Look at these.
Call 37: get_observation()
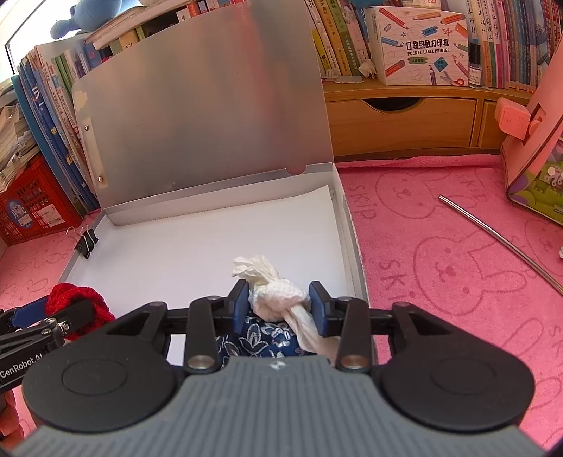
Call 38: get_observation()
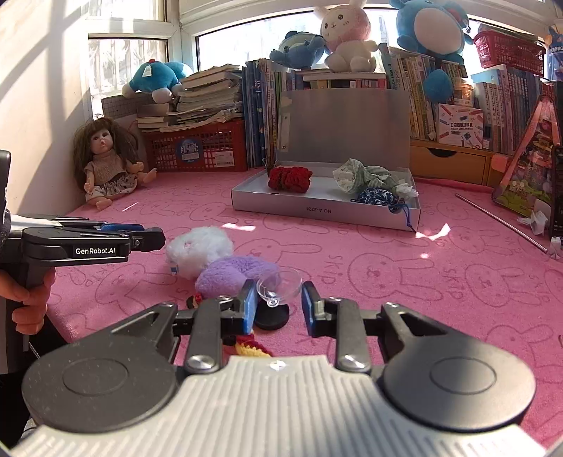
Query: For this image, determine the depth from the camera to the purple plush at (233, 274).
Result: ~21.5 centimeters.
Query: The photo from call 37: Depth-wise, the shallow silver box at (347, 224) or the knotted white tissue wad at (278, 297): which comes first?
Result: The knotted white tissue wad.
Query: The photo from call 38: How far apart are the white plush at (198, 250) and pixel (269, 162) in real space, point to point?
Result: ~46.9 centimeters.
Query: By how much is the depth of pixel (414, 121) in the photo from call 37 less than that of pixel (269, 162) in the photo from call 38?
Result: 41.5 centimeters.
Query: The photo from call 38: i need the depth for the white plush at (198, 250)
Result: ~24.6 centimeters.
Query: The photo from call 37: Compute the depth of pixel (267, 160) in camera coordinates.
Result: ~26.5 centimeters.
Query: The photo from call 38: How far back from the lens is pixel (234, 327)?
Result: ~8.8 centimeters.
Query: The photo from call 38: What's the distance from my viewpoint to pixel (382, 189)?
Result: ~40.1 centimeters.
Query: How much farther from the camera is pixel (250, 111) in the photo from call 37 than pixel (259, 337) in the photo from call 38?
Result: 4.5 centimeters.
